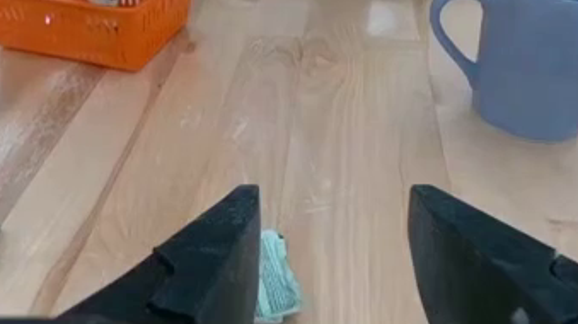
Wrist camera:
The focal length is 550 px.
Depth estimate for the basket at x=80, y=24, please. Approx. 14.5 in
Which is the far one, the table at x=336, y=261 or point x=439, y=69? Point x=439, y=69
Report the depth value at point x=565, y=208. Approx. 11.9 in
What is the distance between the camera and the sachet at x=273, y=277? Approx. 10.3 in
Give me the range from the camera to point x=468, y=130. Approx. 13.9 in
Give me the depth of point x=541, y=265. Approx. 2.9 in
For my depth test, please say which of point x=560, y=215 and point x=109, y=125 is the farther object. Point x=109, y=125
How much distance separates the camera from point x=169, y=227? Approx. 11.2 in
